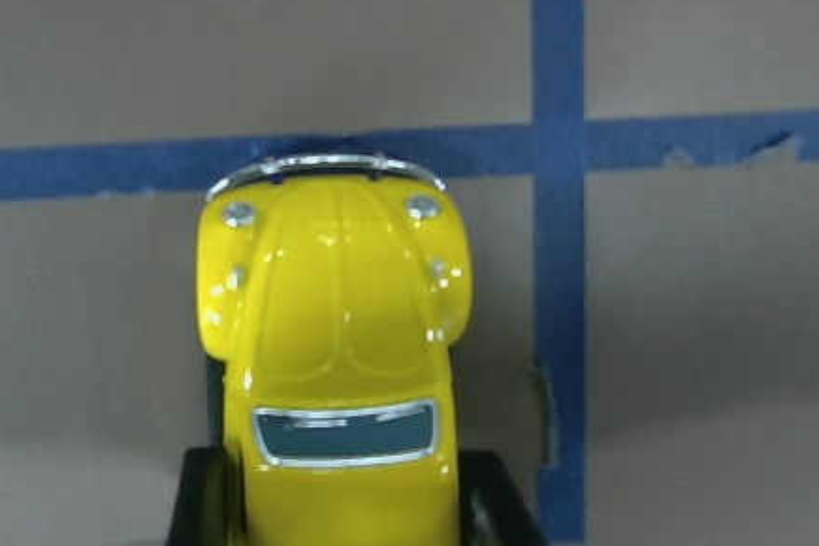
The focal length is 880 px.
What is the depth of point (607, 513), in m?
0.184
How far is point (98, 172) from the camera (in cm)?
16.8
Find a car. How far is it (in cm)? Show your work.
Location: (332, 256)
Edges: (223, 395), (450, 395)
Span in the image = 450 − 223 = 227 px
Actual span ≈ 3.6 cm
Distance from the camera = focal length × actual span ÷ span in the image = 880 × 3.6 ÷ 227 = 14.0 cm
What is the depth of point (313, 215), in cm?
14.3
